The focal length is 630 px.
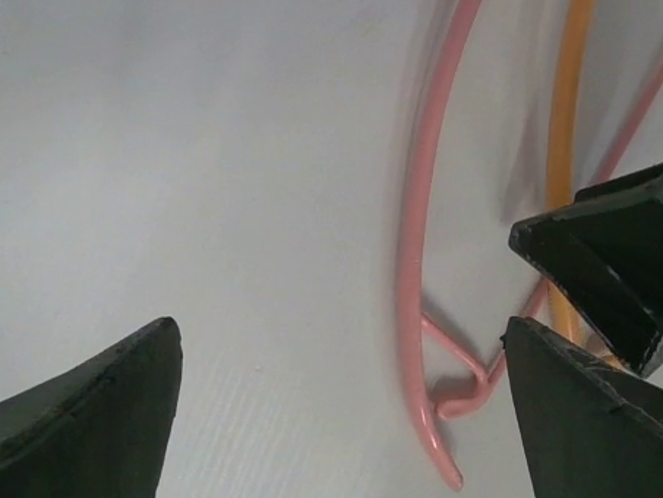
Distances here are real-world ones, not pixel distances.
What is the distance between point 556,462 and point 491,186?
6.67 inches

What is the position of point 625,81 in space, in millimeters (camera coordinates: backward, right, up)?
(-293, 139, 79)

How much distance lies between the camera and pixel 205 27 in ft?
0.70

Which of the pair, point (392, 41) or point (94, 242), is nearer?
point (94, 242)

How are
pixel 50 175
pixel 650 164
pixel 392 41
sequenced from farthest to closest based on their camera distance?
pixel 650 164 → pixel 392 41 → pixel 50 175

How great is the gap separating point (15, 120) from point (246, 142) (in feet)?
0.24

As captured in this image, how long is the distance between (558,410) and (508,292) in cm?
16.9

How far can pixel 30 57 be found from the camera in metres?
0.19

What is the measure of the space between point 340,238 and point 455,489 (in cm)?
12.2

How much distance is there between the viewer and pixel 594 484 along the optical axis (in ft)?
0.31

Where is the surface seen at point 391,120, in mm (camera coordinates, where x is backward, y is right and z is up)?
(-244, 23, 50)

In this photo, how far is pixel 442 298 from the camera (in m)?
0.26

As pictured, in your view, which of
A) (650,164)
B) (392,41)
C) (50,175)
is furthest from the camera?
(650,164)

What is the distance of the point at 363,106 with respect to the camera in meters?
0.24

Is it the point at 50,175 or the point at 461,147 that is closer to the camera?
the point at 50,175

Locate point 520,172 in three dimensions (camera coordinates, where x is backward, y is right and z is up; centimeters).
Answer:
(-27.2, 8.2, 3.3)

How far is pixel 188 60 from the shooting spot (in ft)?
0.69

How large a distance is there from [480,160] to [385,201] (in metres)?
0.05

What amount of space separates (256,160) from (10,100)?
0.257 feet

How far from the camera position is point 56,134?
198 mm

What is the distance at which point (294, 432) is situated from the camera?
239mm

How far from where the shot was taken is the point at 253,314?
22.9cm

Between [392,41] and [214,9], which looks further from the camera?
[392,41]
